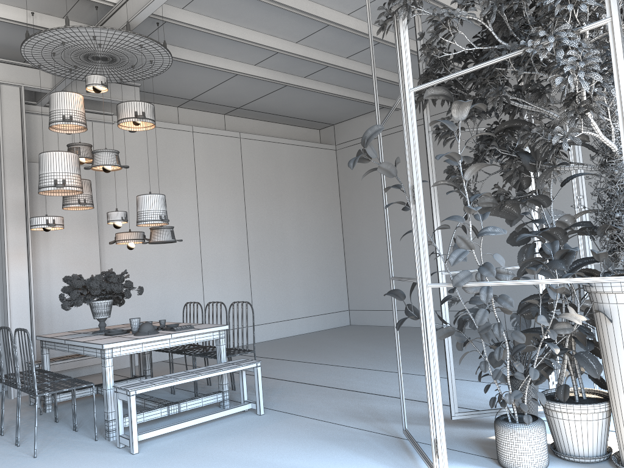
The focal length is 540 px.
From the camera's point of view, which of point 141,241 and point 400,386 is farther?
point 141,241

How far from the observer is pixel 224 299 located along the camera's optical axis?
9.40 metres

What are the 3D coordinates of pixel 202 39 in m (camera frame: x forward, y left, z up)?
(6.99, 1.42, 2.51)

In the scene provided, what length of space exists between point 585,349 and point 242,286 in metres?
7.11

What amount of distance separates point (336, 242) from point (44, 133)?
19.5ft

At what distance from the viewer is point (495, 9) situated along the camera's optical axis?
288 cm

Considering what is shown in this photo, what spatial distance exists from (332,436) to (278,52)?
5064 millimetres

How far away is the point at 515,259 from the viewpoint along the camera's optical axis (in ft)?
28.8

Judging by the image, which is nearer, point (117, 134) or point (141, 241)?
point (141, 241)

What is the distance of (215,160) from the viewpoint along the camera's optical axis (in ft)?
31.4

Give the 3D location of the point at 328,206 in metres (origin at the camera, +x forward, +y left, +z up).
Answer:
(11.37, -0.34, 0.58)

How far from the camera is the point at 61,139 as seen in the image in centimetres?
779

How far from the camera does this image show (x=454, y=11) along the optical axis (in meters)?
2.88

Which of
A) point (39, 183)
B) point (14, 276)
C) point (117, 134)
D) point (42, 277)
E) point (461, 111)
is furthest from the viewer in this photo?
point (117, 134)

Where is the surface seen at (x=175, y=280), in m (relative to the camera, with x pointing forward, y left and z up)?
(8.80, 2.23, -0.75)

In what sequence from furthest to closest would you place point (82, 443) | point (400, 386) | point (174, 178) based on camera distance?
1. point (174, 178)
2. point (82, 443)
3. point (400, 386)

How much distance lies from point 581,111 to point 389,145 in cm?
806

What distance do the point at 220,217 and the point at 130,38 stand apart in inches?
177

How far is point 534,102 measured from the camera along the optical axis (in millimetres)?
3556

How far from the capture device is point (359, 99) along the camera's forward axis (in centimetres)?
955

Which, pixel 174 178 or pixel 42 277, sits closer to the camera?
pixel 42 277

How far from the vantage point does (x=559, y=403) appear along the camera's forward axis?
3.23 m

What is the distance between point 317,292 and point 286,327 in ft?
3.50
